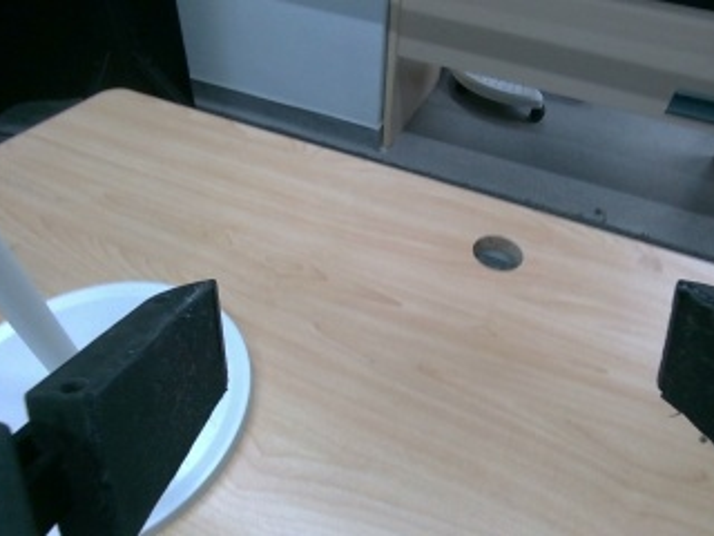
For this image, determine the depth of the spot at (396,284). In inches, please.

17.2

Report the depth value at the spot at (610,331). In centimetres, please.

40.3

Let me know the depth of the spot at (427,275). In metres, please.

0.445

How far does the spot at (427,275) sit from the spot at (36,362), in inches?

12.1

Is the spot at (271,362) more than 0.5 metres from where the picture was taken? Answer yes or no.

No.

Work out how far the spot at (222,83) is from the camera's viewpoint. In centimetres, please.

174.9

